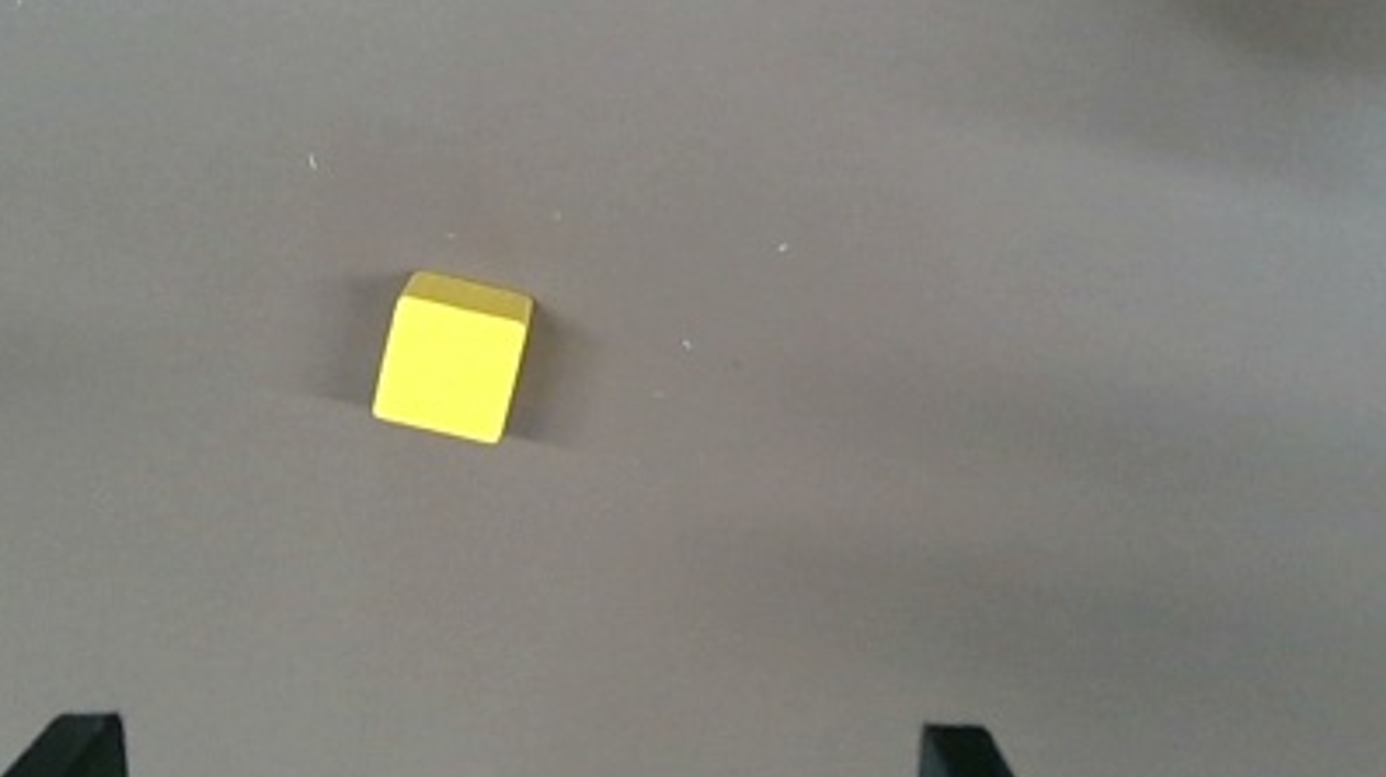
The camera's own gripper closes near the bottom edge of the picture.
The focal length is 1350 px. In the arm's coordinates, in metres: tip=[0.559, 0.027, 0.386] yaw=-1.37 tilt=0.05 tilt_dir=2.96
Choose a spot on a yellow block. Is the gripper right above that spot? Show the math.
Yellow block: at (454, 357)
Going straight down, the gripper lands at: (607, 255)
Gap right in the picture ≈ -0.057 m
Gap up in the picture ≈ -0.030 m
Picture right, in the arm's axes = (cos(yaw), sin(yaw)) = (cos(-1.37), sin(-1.37)) = (0.199, -0.980)
Picture up, in the arm's axes = (-sin(yaw), cos(yaw)) = (0.980, 0.199)
Move = gap right * picture right + gap up * picture up = -0.057 * (0.199, -0.980) + (-0.030) * (0.980, 0.199) = (-0.041, 0.050) m
Target = tip + move = (0.559, 0.027) + (-0.041, 0.050) = (0.518, 0.077) m
Length of the move = sqrt((-0.041)^2 + 0.050^2) = 0.065 m
Lined up (within 0.02 m)? 0.065 >= 0.02, so no
